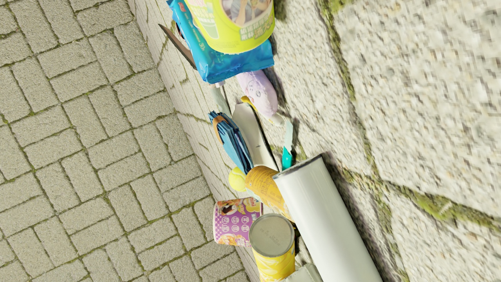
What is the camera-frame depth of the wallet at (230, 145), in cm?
69.7
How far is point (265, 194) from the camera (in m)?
0.737
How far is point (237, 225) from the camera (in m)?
0.678
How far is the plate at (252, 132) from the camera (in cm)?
72.5
